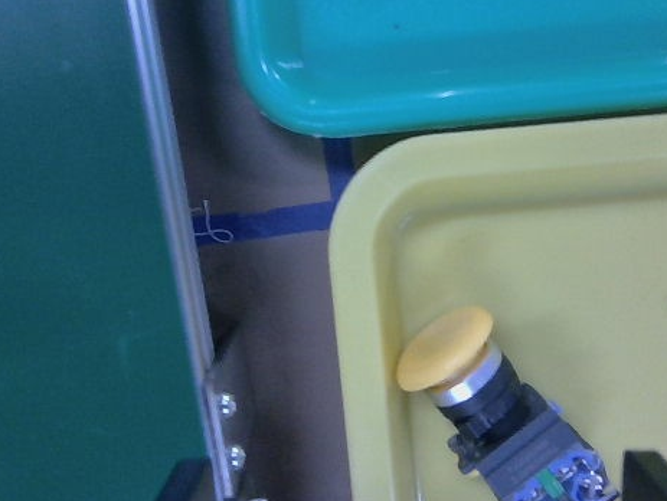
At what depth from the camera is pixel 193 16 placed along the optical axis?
23.5 centimetres

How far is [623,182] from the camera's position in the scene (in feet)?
0.745

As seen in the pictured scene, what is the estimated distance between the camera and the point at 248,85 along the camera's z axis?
0.211 meters

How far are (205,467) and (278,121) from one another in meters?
0.112

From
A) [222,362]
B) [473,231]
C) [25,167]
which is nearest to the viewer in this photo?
[25,167]

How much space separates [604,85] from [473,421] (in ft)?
0.379

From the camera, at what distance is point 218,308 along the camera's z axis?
24.5cm

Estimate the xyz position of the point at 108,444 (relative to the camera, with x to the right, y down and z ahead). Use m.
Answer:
(-0.058, 0.050, 0.177)

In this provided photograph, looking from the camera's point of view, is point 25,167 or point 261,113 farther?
point 261,113

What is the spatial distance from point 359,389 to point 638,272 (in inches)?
4.40

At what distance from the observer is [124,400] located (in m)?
0.176

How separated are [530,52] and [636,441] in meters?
0.149

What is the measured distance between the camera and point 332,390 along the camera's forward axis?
0.815 ft

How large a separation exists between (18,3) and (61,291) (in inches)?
2.84

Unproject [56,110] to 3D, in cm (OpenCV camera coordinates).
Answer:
(-6.9, -3.5, 16.9)

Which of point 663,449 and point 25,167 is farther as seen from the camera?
point 663,449

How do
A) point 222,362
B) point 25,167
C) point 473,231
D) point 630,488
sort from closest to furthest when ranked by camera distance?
point 630,488 < point 25,167 < point 222,362 < point 473,231

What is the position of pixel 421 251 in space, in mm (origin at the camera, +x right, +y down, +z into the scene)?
(32, 0, 241)

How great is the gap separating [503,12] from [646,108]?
0.197 feet

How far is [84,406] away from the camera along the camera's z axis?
17.6cm

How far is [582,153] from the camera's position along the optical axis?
0.208 meters

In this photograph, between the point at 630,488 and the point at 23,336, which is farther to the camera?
the point at 23,336

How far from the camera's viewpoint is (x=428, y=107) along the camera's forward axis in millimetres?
212
